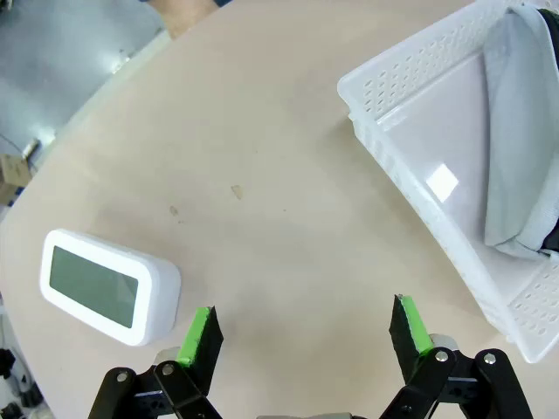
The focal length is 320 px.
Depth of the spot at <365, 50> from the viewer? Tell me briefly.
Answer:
Roughly 258mm.
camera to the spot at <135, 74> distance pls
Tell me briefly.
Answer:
Depth: 303mm.
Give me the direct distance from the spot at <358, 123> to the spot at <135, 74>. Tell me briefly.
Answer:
roughly 250mm
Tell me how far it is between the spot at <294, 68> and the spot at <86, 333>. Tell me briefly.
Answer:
It comes to 335mm.
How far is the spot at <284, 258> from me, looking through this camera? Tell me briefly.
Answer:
About 247mm from the camera.
